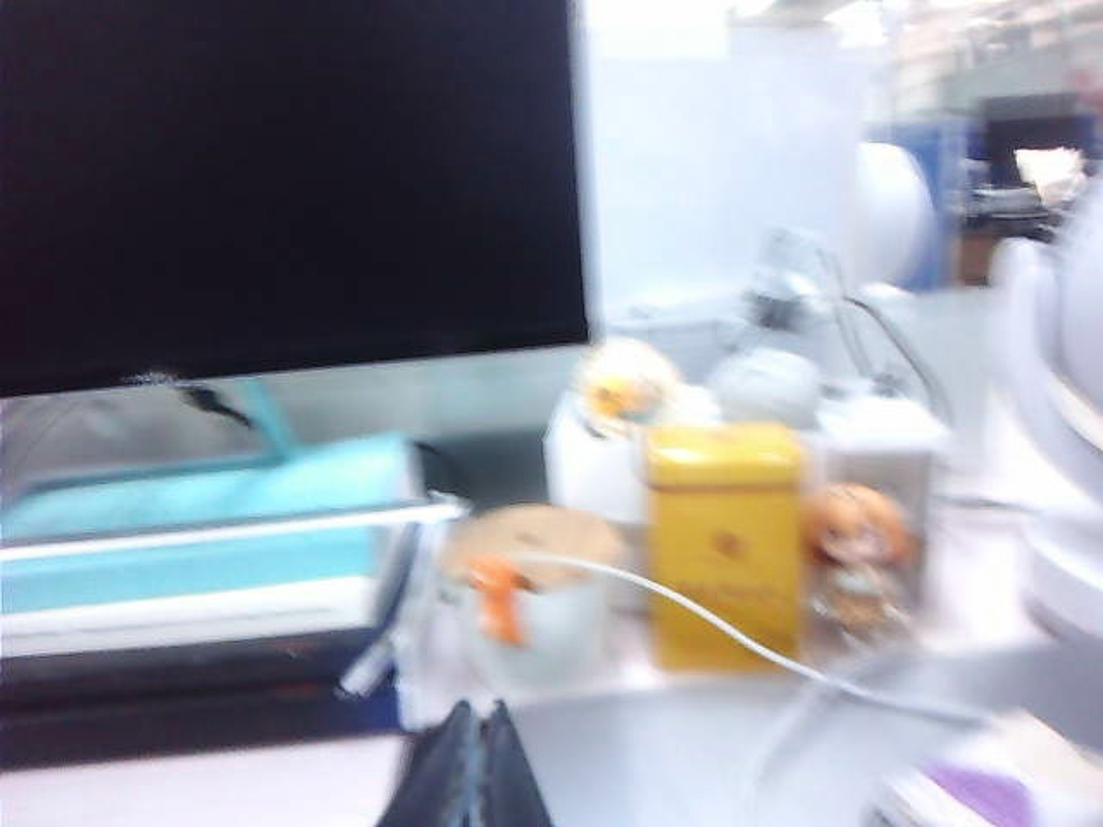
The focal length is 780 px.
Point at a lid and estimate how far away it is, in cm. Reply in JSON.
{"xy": [745, 452], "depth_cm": 42.7}
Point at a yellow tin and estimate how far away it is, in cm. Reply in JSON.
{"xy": [726, 481], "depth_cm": 42.2}
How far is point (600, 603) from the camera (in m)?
0.440
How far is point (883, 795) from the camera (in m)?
0.298
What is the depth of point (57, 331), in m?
0.465
